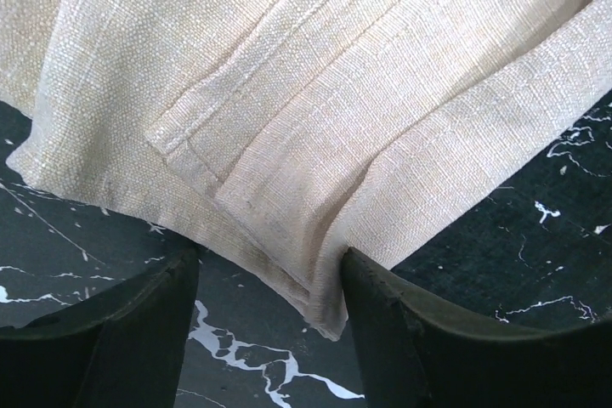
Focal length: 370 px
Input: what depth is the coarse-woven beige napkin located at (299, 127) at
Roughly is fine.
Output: 0.13 meters
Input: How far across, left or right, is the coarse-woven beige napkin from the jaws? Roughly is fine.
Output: right 0.01 meters
